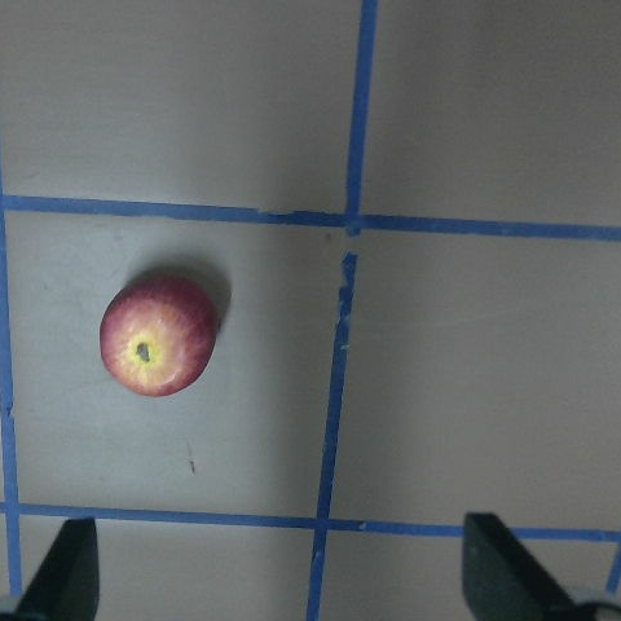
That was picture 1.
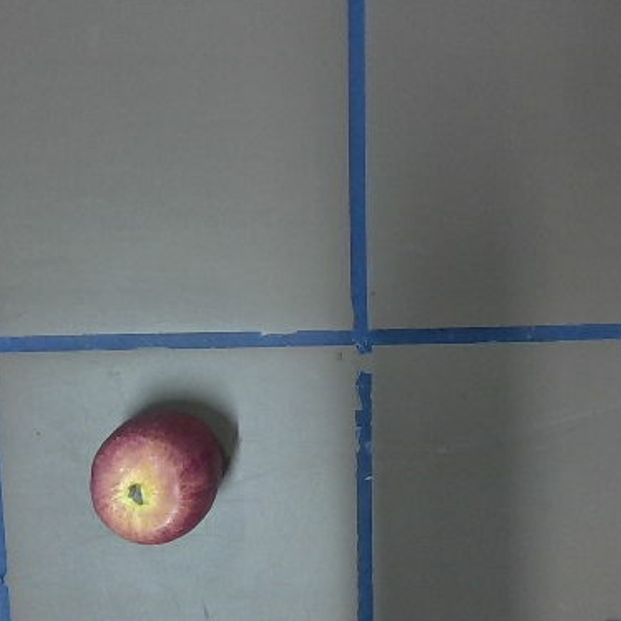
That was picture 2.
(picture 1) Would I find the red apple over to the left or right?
left

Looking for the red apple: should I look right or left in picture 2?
left

